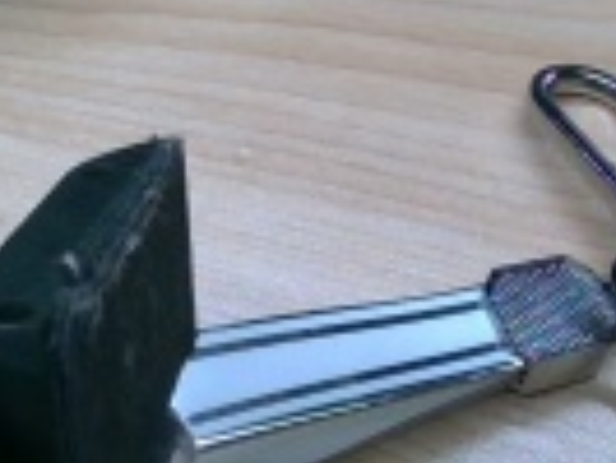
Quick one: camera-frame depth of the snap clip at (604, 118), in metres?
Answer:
0.172 metres
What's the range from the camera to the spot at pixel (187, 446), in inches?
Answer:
4.9 inches
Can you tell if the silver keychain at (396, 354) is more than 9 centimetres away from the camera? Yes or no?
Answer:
yes
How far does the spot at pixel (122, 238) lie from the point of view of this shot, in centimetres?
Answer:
8.4 centimetres
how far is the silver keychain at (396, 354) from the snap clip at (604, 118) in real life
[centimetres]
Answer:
6.6 centimetres
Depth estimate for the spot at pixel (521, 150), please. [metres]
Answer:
0.169 metres
